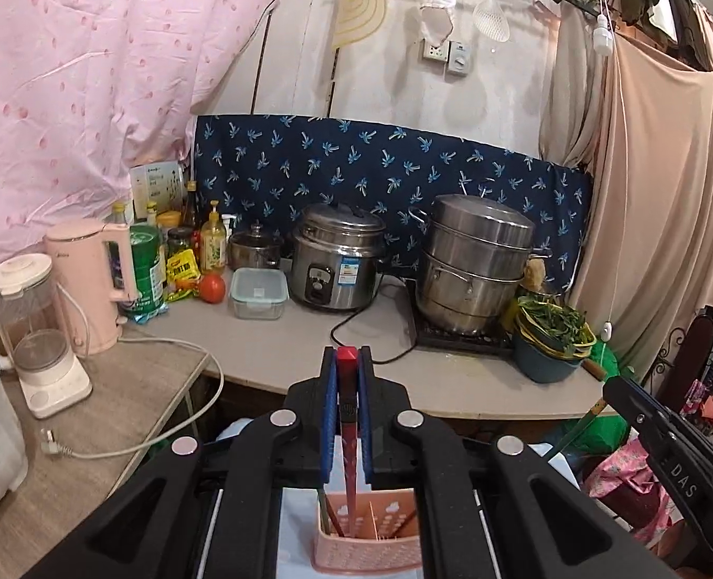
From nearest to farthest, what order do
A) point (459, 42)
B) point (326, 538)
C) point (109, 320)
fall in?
point (326, 538), point (109, 320), point (459, 42)

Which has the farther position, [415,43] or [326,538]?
[415,43]

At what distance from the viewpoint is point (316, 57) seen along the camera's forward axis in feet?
3.053

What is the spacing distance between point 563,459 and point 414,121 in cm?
111.1

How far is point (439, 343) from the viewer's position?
31.06 inches

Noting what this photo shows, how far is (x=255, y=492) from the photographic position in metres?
0.050

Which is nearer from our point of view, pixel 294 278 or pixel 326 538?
pixel 326 538

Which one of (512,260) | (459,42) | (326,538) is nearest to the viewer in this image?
(326,538)

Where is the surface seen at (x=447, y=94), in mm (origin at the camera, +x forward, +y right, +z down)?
(969, 332, -691)

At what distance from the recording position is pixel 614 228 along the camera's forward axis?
32.67 inches

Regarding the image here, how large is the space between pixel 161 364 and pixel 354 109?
0.988 m

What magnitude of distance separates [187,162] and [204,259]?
0.418 meters

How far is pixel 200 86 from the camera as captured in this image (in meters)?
0.818

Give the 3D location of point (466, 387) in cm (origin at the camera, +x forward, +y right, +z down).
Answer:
(67.9, 24.8, 22.5)

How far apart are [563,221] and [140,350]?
1.272 metres

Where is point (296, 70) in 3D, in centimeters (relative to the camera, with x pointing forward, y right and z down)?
(95.1, -21.4, -78.7)

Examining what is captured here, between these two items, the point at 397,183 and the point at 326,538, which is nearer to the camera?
the point at 326,538

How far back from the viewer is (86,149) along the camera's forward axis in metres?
0.489

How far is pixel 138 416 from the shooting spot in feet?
1.319

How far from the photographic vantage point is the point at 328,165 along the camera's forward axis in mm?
991

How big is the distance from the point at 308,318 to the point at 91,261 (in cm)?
55.4

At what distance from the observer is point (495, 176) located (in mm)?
968

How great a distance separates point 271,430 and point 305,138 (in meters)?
1.037
